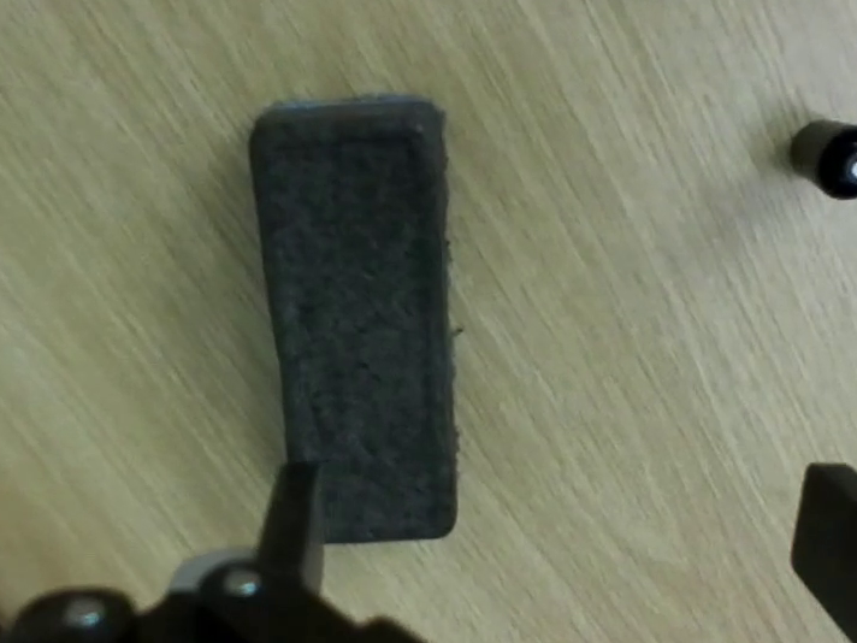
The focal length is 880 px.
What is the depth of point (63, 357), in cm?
28.2
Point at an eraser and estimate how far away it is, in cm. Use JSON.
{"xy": [359, 311], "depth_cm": 24.0}
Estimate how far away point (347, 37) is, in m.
0.238
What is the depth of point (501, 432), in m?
0.285
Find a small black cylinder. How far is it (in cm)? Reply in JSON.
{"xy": [840, 161], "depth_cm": 21.8}
